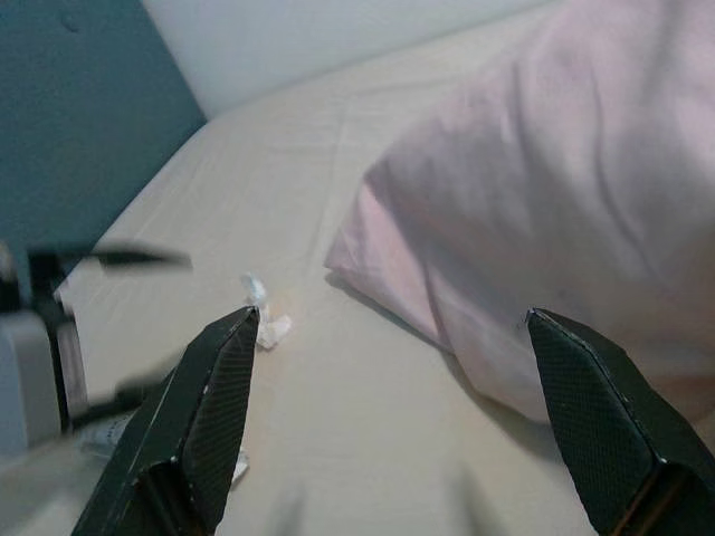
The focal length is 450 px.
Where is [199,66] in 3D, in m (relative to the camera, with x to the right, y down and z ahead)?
(-0.311, -0.379, 0.882)

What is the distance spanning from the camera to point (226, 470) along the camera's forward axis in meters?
0.080

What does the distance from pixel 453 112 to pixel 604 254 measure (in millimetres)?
137

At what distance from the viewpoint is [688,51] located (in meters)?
0.124

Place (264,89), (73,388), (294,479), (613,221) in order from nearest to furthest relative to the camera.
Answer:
(613,221), (73,388), (294,479), (264,89)

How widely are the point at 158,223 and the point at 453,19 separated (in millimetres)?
624

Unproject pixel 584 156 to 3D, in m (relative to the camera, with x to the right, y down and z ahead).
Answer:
(0.074, -0.034, 0.147)

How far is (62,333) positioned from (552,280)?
204 mm

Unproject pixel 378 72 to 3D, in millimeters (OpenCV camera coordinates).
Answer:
(35, -324, 779)

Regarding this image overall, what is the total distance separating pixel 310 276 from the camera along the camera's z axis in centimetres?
37.8

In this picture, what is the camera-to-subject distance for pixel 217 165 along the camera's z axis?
2.389ft

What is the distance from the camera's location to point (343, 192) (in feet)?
1.581

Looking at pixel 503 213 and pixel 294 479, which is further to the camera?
pixel 294 479

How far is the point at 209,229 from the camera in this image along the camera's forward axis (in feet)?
1.797

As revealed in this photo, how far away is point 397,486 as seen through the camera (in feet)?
0.725

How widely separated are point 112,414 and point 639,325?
23.2 cm

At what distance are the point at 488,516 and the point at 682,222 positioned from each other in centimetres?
14.8

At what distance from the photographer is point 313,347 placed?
0.313m

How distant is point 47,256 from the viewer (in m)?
0.235

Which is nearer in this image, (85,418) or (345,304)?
(85,418)

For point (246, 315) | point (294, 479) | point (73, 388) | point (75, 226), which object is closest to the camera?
point (246, 315)

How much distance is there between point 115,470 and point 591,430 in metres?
0.079

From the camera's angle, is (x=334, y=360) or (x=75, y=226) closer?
(x=334, y=360)
